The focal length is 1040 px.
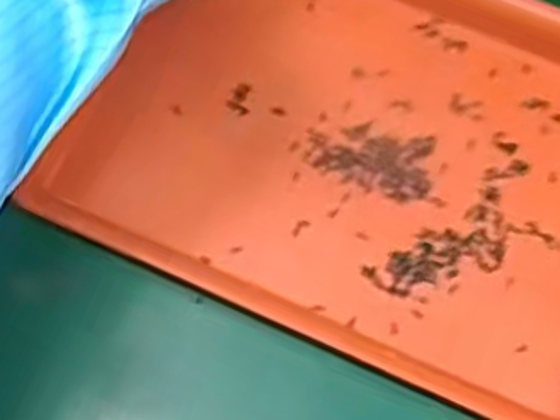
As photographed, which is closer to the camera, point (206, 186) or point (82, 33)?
point (82, 33)

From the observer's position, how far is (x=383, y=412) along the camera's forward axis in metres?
0.367

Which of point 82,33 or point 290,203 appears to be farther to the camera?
point 290,203

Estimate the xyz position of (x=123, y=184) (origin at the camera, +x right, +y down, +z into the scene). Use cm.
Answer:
(-5.9, -1.0, 39.5)

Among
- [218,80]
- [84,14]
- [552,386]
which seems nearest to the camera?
[84,14]

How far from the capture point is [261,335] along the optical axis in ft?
1.240

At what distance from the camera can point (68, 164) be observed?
15.69 inches

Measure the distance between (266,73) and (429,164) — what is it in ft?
0.244

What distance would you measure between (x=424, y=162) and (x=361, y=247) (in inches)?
1.69

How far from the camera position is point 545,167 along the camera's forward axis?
1.303ft

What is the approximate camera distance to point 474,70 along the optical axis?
41.1 cm

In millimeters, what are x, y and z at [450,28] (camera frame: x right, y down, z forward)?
(69, -74, 419)

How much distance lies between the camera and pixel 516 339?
375 mm

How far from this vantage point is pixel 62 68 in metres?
0.312

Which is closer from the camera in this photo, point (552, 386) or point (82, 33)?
point (82, 33)

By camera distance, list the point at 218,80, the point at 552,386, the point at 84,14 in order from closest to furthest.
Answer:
1. the point at 84,14
2. the point at 552,386
3. the point at 218,80

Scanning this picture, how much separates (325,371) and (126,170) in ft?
0.353

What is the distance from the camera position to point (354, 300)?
0.381 m

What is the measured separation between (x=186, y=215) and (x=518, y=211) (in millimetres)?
125

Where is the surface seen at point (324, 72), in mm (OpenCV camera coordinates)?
(18, -55, 413)

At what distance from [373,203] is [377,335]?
0.051 meters

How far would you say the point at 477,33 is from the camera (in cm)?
41.7

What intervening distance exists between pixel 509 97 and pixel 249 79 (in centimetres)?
10.3
